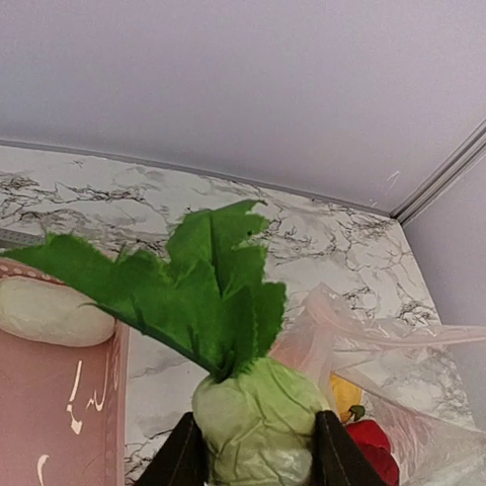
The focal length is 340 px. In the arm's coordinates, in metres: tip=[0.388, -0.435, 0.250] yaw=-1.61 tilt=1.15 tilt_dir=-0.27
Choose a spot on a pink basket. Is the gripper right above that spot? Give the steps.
Pink basket: at (17, 405)
Where the gripper would land: (259, 427)
Gap right in the picture ≈ -0.121 m
Gap up in the picture ≈ 0.018 m
Picture right, in the arm's axes = (cos(yaw), sin(yaw)) = (cos(-1.61), sin(-1.61)) = (-0.039, -0.999)
Picture up, in the arm's axes = (-sin(yaw), cos(yaw)) = (0.999, -0.039)
Move = gap right * picture right + gap up * picture up = -0.121 * (-0.039, -0.999) + 0.018 * (0.999, -0.039) = (0.023, 0.120) m
New position = tip + move = (0.388, -0.435) + (0.023, 0.120) = (0.411, -0.315) m
Length of the move = sqrt(0.023^2 + 0.120^2) = 0.122 m
Lined up (within 0.02 m)? 0.122 >= 0.02, so no
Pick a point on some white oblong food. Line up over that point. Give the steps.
White oblong food: at (48, 312)
Where the gripper would land: (259, 427)
Gap right in the picture ≈ -0.105 m
Gap up in the picture ≈ 0.097 m
Picture right, in the arm's axes = (cos(yaw), sin(yaw)) = (cos(-1.61), sin(-1.61)) = (-0.039, -0.999)
Picture up, in the arm's axes = (-sin(yaw), cos(yaw)) = (0.999, -0.039)
Move = gap right * picture right + gap up * picture up = -0.105 * (-0.039, -0.999) + 0.097 * (0.999, -0.039) = (0.101, 0.101) m
New position = tip + move = (0.388, -0.435) + (0.101, 0.101) = (0.489, -0.334) m
Length of the move = sqrt(0.101^2 + 0.101^2) = 0.143 m
Already lined up (within 0.02 m)? 0.143 >= 0.02, so no
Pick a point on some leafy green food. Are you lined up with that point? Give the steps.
Leafy green food: at (255, 415)
Where the gripper would land: (259, 427)
Gap right in the picture ≈ -0.009 m
Gap up in the picture ≈ 0.001 m
Picture right, in the arm's axes = (cos(yaw), sin(yaw)) = (cos(-1.61), sin(-1.61)) = (-0.039, -0.999)
Picture up, in the arm's axes = (-sin(yaw), cos(yaw)) = (0.999, -0.039)
Move = gap right * picture right + gap up * picture up = -0.009 * (-0.039, -0.999) + 0.001 * (0.999, -0.039) = (0.001, 0.009) m
New position = tip + move = (0.388, -0.435) + (0.001, 0.009) = (0.389, -0.426) m
Length of the move = sqrt(0.001^2 + 0.009^2) = 0.009 m
Lined up (within 0.02 m)? 0.009 < 0.02, so yes
